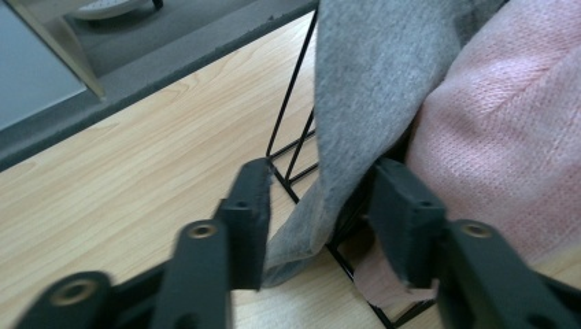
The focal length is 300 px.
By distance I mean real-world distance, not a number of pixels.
### Between point (x=503, y=174) and point (x=173, y=261), how far is it? No need to be exact.
4 in

### Distance from camera to point (x=424, y=237): does it exceed 5.6 in? Return a boolean.
false

### How far is point (x=319, y=305) to point (x=195, y=228)? No need to be exact.
6 in

### For my depth test, please say which of point (x=503, y=174) and point (x=173, y=261) is the farther object.
point (x=503, y=174)

### how far away is point (x=424, y=237) from point (x=533, y=70)
No need to be exact.
2 in

### How much more remote from the camera is point (x=229, y=85) than point (x=195, y=228)? No need to be exact.
10 in

### camera to point (x=319, y=305) longer than camera to point (x=533, y=70)? Return a boolean.
true

